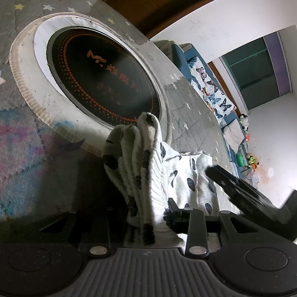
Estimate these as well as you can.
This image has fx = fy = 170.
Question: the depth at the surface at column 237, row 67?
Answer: The depth is 2.669 meters.

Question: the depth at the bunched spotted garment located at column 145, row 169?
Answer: The depth is 0.109 meters.

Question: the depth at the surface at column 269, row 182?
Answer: The depth is 2.481 meters.

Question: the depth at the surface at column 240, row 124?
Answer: The depth is 2.866 meters.

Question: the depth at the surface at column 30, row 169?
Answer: The depth is 0.104 meters.

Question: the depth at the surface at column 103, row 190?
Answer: The depth is 0.150 meters.

